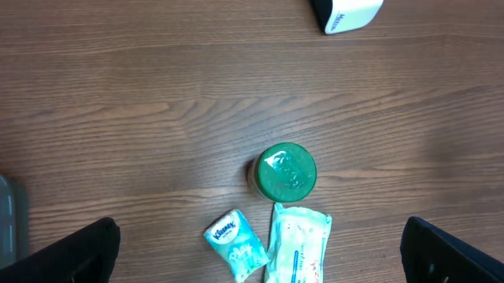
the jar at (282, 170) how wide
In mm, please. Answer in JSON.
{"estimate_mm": 66}
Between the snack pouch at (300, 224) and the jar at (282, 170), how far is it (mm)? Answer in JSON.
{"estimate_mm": 97}
